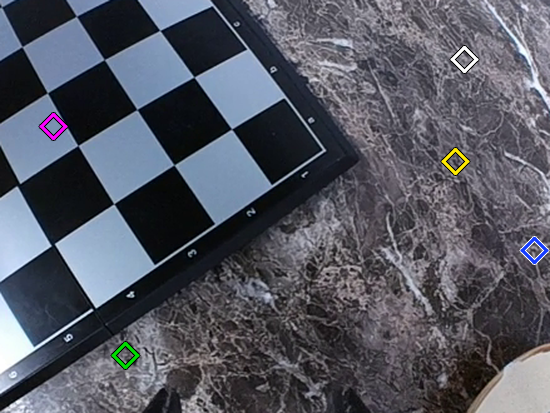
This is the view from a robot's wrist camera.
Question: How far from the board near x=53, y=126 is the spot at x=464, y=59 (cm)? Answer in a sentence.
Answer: My estimate is 25.7 cm.

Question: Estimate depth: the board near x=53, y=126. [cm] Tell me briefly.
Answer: Depth: 17.4 cm.

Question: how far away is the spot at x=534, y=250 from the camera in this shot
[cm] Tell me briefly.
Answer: Around 25.0 cm.

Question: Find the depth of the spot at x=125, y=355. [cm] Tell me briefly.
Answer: 17.9 cm from the camera.

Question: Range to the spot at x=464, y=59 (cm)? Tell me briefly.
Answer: Roughly 26.5 cm.

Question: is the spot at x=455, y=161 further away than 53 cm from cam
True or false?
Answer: false

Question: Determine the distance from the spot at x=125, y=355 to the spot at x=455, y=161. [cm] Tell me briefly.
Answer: Roughly 21.1 cm in a straight line.

